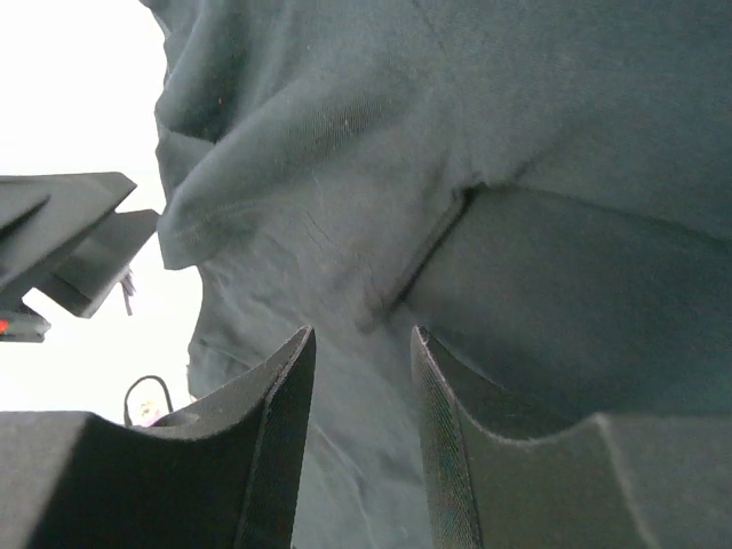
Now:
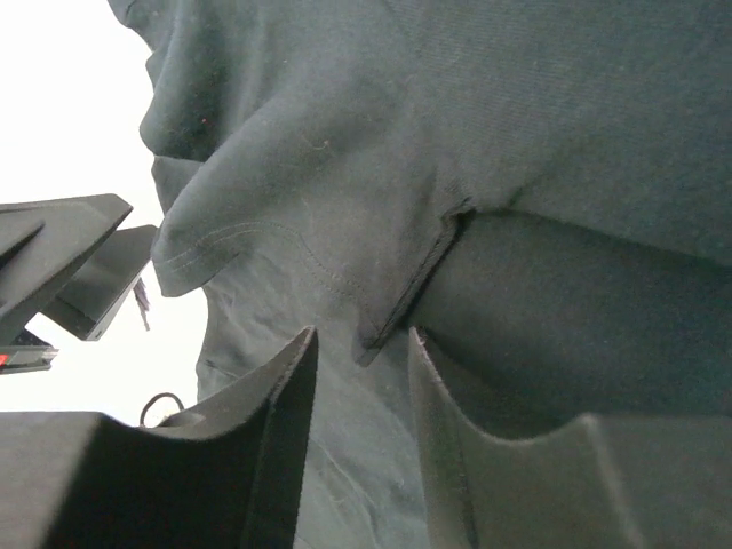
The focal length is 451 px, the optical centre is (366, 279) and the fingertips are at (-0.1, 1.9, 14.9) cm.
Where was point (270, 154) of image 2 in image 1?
[291, 132]
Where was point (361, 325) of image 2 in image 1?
[364, 297]
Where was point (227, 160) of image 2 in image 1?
[247, 136]
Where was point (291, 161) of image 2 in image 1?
[310, 139]
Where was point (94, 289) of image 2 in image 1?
[91, 267]
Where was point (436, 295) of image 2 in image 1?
[440, 266]
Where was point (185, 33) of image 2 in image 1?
[211, 16]
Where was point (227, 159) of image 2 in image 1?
[247, 135]
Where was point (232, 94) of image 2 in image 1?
[251, 76]
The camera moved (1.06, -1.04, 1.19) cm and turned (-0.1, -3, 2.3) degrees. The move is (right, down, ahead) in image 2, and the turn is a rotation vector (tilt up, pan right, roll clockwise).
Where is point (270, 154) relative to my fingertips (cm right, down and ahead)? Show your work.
In image 1: (291, 132)
Lens distortion: small
With the camera's turn undone = (291, 132) rotated by (0.1, 3, -2.3) degrees = (309, 135)
Parallax in x = 309 − 270 = 39 px
Pixels from centre = 309 − 366 = -57 px
Depth = (focal length × move right − pixels from centre × move ahead) / parallax = (451 × 1.06 − (-57) × 1.19) / 39 = (478.06 − (-67.83)) / 39 = 545.89 / 39 = 14.0 cm
Right of the camera = (x − centre x) × depth / focal length = (270 − 366) × 14.0 / 451 = -3.0 cm
Down from the camera = (y − centre y) × depth / focal length = (154 − 279) × 14.0 / 451 = -3.9 cm
Offset = (right, down, depth) − fingertips = (-3.0, -3.9, 14.0) − (-0.1, 1.9, 14.9) = (-2.9, -5.8, -0.9) cm
Between the fingers? no
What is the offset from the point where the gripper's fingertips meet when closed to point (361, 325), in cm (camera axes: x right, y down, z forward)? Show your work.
In image 1: (364, 297)
Lens distortion: small
With the camera's turn undone = (364, 297) rotated by (0.1, 3, -2.3) degrees = (388, 296)
Parallax in y = 296 − 325 = -29 px
Pixels from centre = 296 − 279 = 17 px
Depth = (focal length × move down − pixels from centre × move ahead) / parallax = (451 × (-1.04) − 17 × 1.19) / (-29) = (-469.04 − 20.23) / (-29) = -489.27 / (-29) = 16.9 cm
Right of the camera = (x − centre x) × depth / focal length = (361 − 366) × 16.9 / 451 = -0.2 cm
Down from the camera = (y − centre y) × depth / focal length = (325 − 279) × 16.9 / 451 = 1.7 cm
Offset = (right, down, depth) − fingertips = (-0.2, 1.7, 16.9) − (-0.1, 1.9, 14.9) = (-0.1, -0.2, 2.0) cm
Between the fingers? maybe
